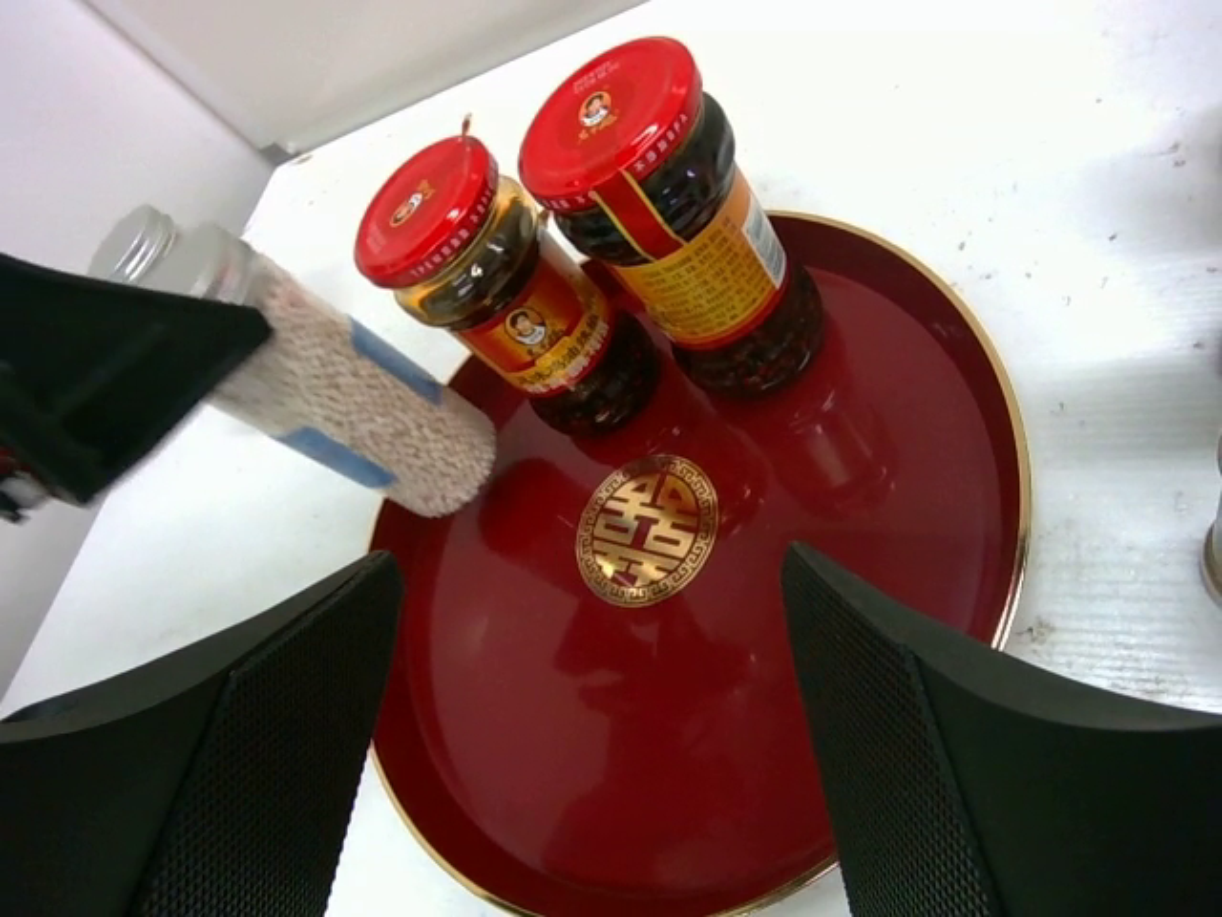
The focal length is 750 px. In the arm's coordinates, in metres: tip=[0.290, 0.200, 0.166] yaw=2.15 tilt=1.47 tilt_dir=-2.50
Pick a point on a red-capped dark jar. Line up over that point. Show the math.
Red-capped dark jar: pixel (631, 144)
Going straight down, the gripper lands at: (832, 721)
Offset right in the picture ≈ 0.011 m (measured parallel to the ground, though from here the point appears left of the landing spot)
Offset up in the picture ≈ 0.134 m
Picture right, in the arm's axes = (cos(yaw), sin(yaw)) = (cos(2.15), sin(2.15)) = (-0.547, 0.837)
Picture up, in the arm's axes = (-sin(yaw), cos(yaw)) = (-0.837, -0.547)
Move = offset right × picture right + offset up × picture up = 0.011 × (-0.547, 0.837) + 0.134 × (-0.837, -0.547) = (-0.118, -0.064) m
Goal = tip + move = (0.290, 0.200) + (-0.118, -0.064) = (0.172, 0.136) m
Length of the move = √((-0.118)² + (-0.064)²) = 0.134 m
Already lined up (within 0.02 m)? 0.134 ≥ 0.02, so no
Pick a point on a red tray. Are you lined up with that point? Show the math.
Red tray: pixel (592, 746)
Going straight down, the gripper lands at: (832, 721)
Offset right in the picture ≈ -0.096 m
Offset up in the picture ≈ 0.005 m (measured parallel to the ground, though from here the point appears below the landing spot)
Picture right, in the arm's axes = (cos(yaw), sin(yaw)) = (cos(2.15), sin(2.15)) = (-0.547, 0.837)
Picture up, in the arm's axes = (-sin(yaw), cos(yaw)) = (-0.837, -0.547)
Move = offset right × picture right + offset up × picture up = -0.096 × (-0.547, 0.837) + 0.005 × (-0.837, -0.547) = (0.048, -0.083) m
Goal = tip + move = (0.290, 0.200) + (0.048, -0.083) = (0.338, 0.117) m
Length of the move = √(0.048² + (-0.083)²) = 0.096 m
Lined up (within 0.02 m)? 0.096 ≥ 0.02, so no
